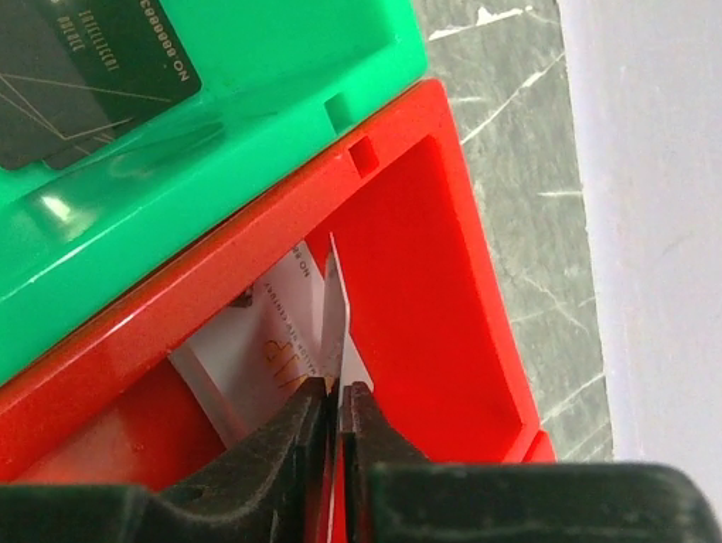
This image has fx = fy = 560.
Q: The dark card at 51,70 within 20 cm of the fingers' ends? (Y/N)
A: Y
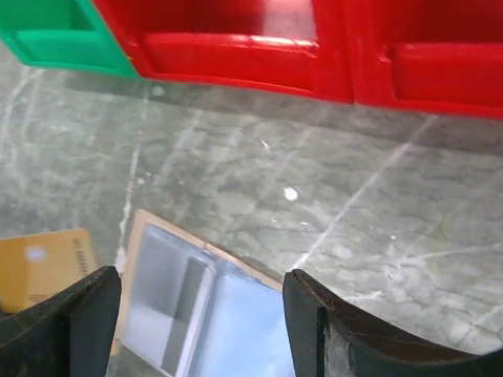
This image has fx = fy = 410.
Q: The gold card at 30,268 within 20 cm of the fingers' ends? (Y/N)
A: Y
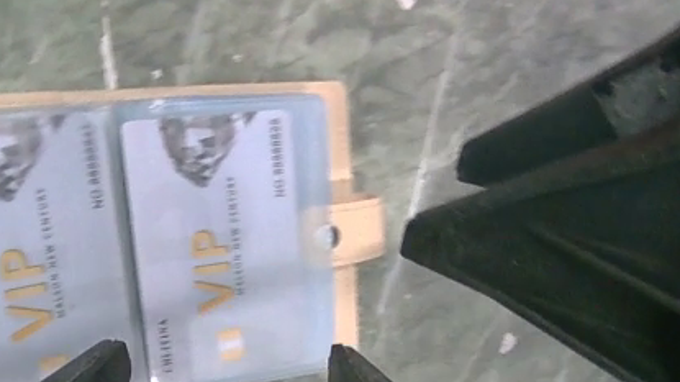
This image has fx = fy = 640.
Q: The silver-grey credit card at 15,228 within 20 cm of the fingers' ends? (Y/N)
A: Y
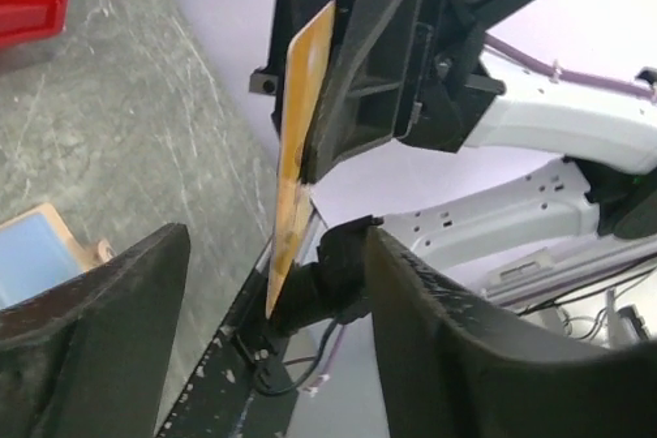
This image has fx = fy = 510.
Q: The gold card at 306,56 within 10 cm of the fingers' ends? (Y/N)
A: Y
